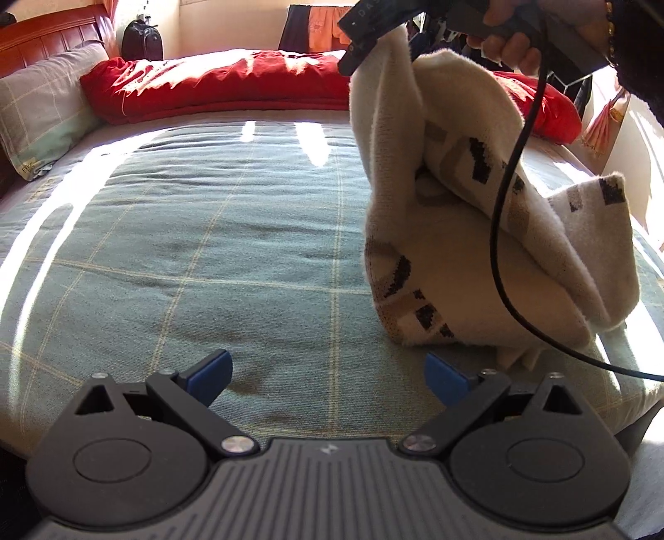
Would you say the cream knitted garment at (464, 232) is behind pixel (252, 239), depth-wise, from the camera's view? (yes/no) no
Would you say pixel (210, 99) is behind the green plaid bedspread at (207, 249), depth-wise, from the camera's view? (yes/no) yes
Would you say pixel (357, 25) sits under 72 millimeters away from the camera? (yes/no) no
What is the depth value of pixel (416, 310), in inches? Estimated at 9.8 inches.
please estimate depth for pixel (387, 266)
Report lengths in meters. 0.250 meters, roughly.
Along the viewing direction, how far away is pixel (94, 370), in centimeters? 21.5 centimeters or so.
